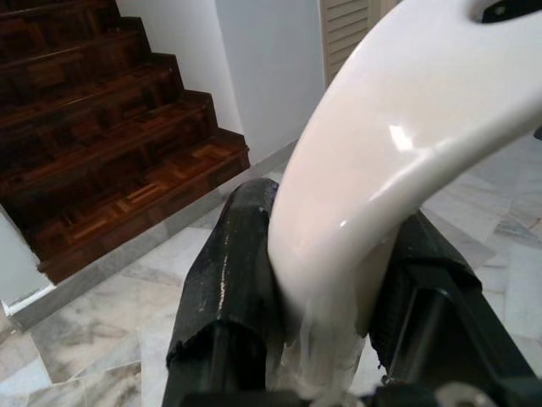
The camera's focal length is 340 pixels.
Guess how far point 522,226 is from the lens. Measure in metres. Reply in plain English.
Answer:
Point 522,226 appears at a camera distance of 1.14m.
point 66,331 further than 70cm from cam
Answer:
yes
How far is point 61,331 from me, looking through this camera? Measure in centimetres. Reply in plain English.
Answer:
Along the camera's viewing axis, point 61,331 is 111cm out.
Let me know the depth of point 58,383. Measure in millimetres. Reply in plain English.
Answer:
The distance between the lens and point 58,383 is 962mm.
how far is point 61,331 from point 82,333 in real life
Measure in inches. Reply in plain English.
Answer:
The direct distance between point 82,333 and point 61,331 works out to 3in.
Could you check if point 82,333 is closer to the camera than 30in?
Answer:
no
